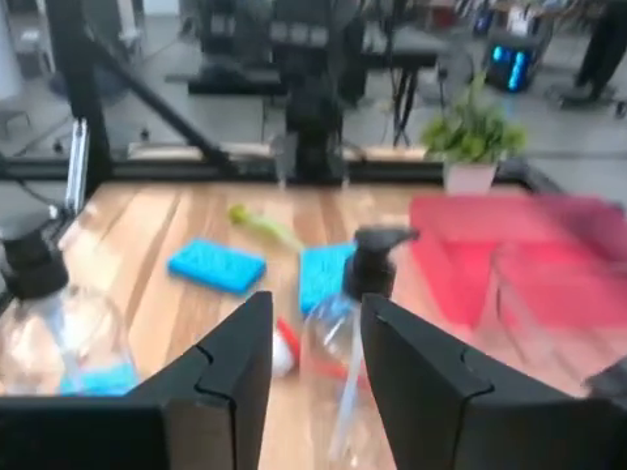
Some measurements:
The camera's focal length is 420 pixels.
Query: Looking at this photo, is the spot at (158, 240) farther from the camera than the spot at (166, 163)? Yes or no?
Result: no
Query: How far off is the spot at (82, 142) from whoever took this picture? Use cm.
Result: ~62 cm
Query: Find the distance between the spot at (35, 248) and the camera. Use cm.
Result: ~19 cm
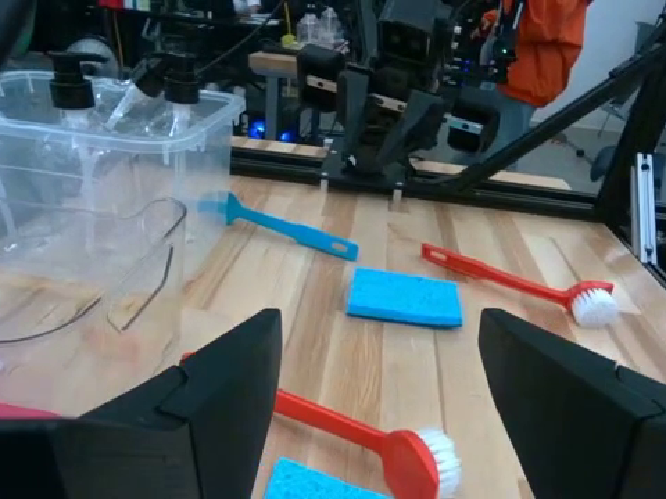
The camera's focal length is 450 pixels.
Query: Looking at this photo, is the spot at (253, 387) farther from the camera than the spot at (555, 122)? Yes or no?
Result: no
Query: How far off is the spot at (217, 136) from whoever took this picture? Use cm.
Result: ~39 cm
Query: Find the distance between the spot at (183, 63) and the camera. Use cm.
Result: ~35 cm
